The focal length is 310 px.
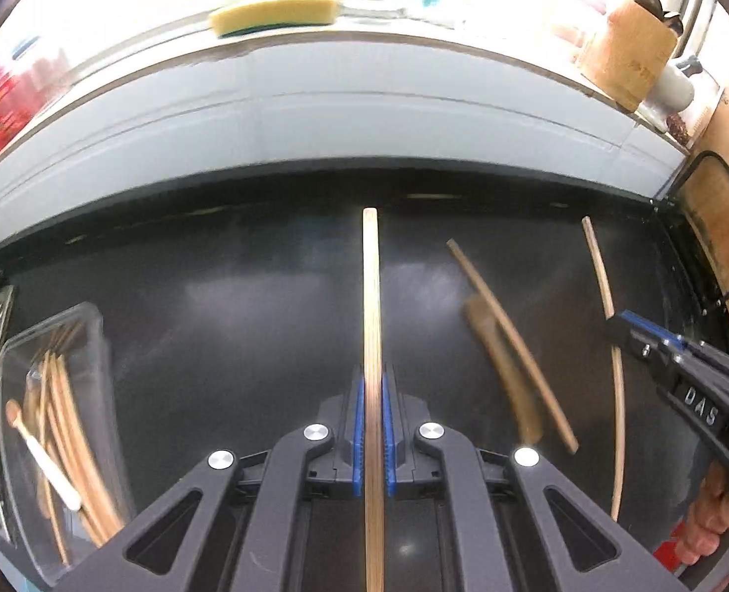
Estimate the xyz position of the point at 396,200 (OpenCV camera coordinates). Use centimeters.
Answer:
(3.5, -10.5, 32.5)

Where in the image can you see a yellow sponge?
(276, 11)

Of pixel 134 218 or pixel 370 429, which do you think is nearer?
pixel 370 429

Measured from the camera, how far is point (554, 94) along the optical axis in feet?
0.74

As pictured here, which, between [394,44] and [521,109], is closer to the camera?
[394,44]

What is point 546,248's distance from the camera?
1.040 ft

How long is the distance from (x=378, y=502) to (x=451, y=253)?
0.25 m

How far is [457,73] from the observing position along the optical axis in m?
0.21

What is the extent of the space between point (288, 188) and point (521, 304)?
0.871ft

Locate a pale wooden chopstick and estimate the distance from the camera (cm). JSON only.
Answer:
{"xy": [370, 284], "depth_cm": 12.9}

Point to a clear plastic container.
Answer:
[89, 332]

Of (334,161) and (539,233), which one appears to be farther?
(539,233)

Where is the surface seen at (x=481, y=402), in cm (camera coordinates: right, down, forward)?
(9.6, 8.7, 22.8)

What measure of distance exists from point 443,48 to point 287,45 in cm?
12.9

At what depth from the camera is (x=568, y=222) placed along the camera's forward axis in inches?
13.61

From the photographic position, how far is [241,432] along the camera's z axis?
0.20 meters

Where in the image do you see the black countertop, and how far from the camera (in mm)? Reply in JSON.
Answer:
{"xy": [217, 297], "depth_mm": 254}

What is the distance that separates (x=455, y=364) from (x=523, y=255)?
15.8 cm

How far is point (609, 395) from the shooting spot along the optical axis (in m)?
0.23

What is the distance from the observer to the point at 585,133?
0.872ft

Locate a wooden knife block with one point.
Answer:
[626, 59]

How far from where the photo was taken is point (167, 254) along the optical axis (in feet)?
0.89
